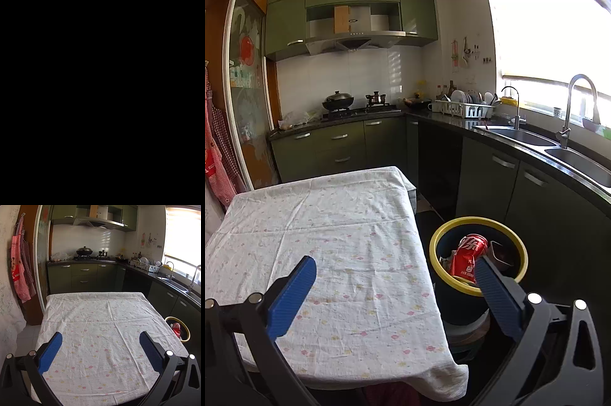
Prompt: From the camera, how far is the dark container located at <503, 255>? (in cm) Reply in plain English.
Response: Approximately 43.8 cm.

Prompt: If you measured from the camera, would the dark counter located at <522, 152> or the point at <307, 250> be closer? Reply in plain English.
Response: The point at <307, 250>, I think.

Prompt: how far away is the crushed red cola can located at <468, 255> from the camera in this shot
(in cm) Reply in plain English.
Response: 36.5 cm from the camera.

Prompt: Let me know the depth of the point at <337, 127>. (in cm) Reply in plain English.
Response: The camera is 148.8 cm from the point at <337, 127>.

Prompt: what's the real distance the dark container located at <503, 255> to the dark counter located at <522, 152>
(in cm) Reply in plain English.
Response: Around 40.8 cm.

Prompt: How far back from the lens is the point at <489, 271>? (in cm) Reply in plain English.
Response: The point at <489, 271> sits about 9.2 cm away.

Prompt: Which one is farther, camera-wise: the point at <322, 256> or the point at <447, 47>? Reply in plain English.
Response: the point at <447, 47>

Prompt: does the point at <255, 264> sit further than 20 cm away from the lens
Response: yes

